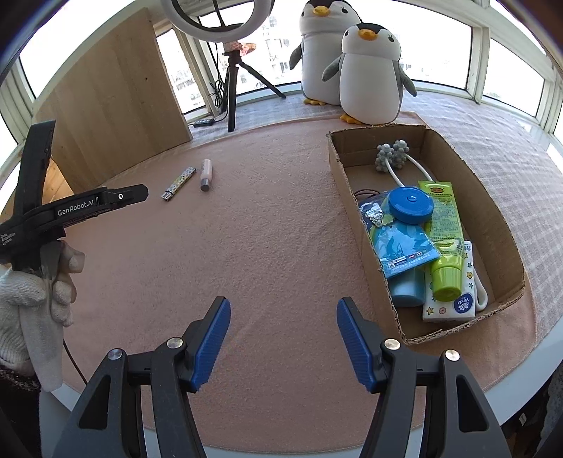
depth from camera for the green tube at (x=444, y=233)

168 mm

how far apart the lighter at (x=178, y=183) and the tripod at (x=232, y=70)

284 mm

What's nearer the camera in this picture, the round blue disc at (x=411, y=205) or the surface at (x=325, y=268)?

The round blue disc at (x=411, y=205)

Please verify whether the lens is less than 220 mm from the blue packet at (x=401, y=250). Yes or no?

Yes

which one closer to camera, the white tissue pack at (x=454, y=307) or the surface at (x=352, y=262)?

The white tissue pack at (x=454, y=307)

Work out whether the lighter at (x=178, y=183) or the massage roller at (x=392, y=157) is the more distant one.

The lighter

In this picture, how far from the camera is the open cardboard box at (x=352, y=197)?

193 mm

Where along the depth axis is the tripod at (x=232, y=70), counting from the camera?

358 mm

